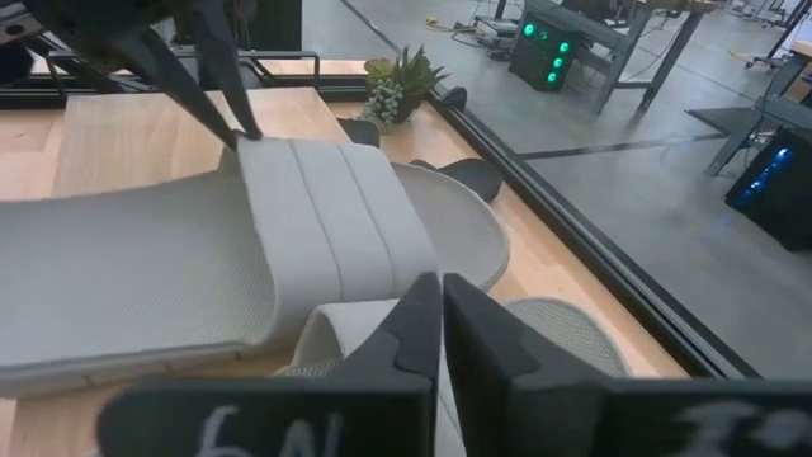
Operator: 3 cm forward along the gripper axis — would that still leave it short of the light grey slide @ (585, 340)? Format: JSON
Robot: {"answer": true}
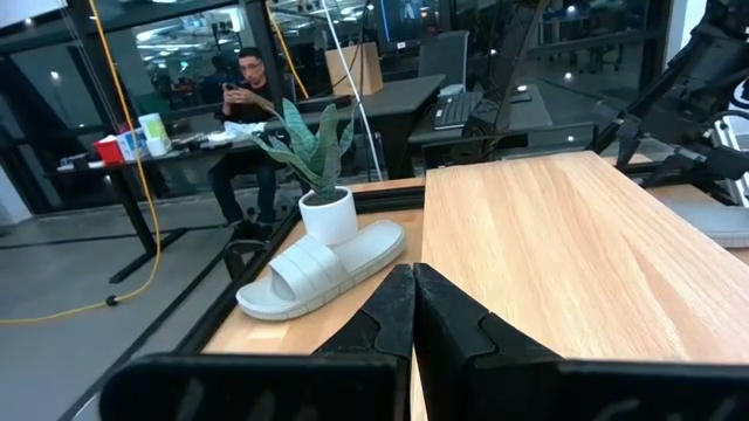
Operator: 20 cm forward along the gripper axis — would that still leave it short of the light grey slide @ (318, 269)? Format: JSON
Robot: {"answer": true}
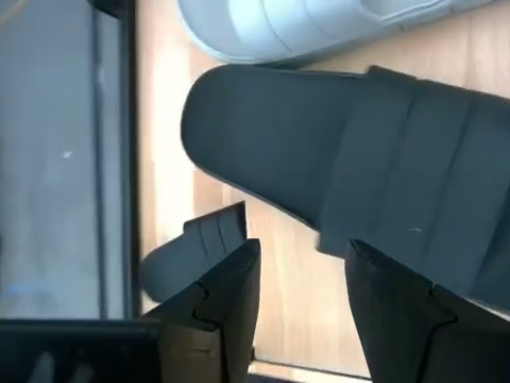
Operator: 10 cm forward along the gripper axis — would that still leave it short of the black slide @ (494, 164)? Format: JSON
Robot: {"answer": false}
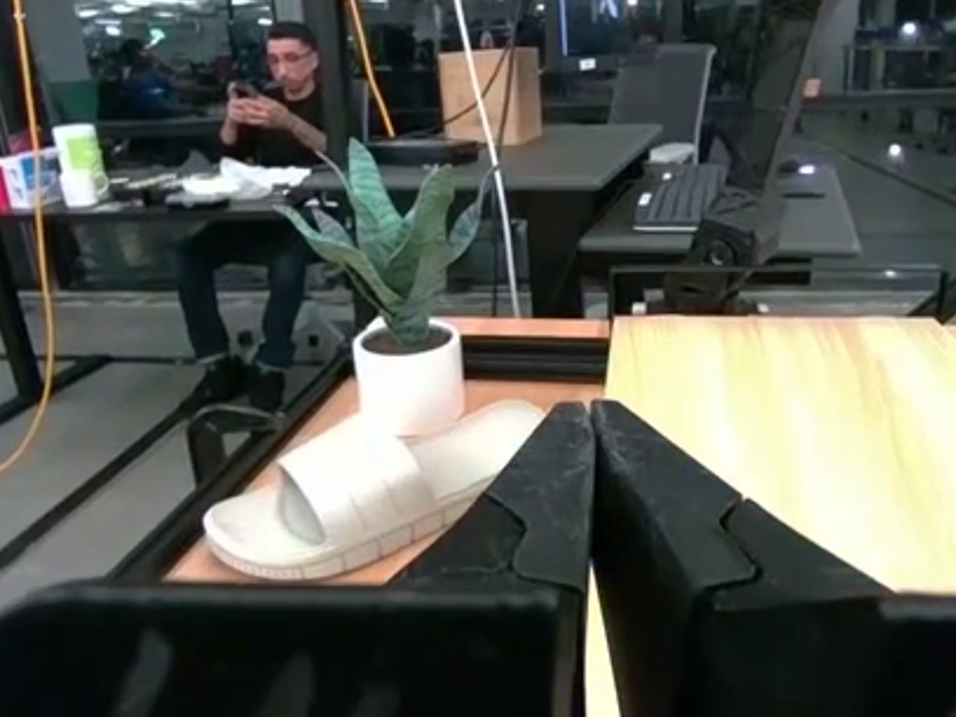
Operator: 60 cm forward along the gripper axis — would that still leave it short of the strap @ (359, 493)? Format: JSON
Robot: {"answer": false}
